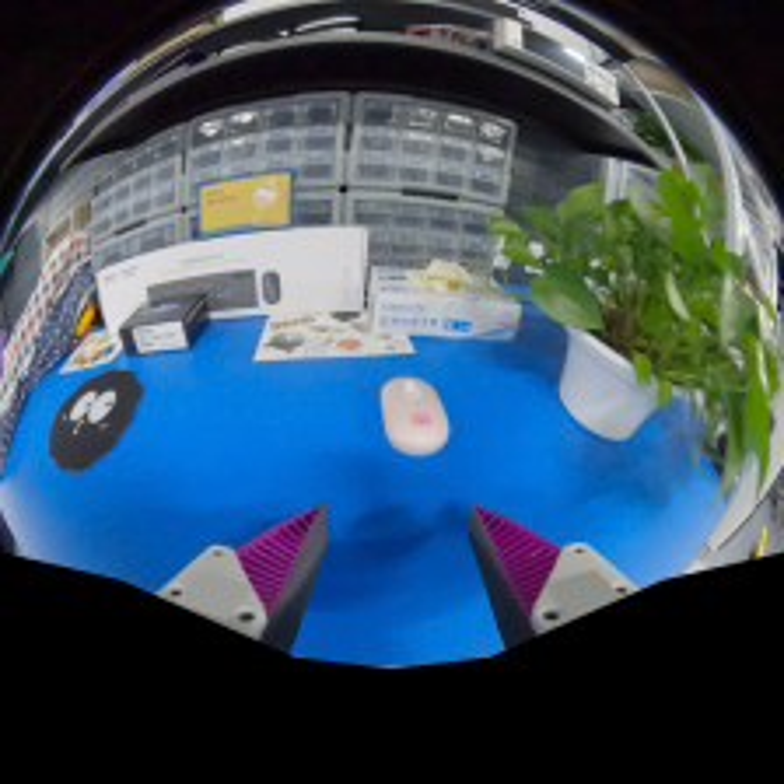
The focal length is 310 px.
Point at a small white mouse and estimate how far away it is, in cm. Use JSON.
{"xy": [414, 418], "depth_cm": 26.2}
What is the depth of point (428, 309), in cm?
41.4
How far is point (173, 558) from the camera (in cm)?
15.9
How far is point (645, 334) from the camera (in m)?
0.227
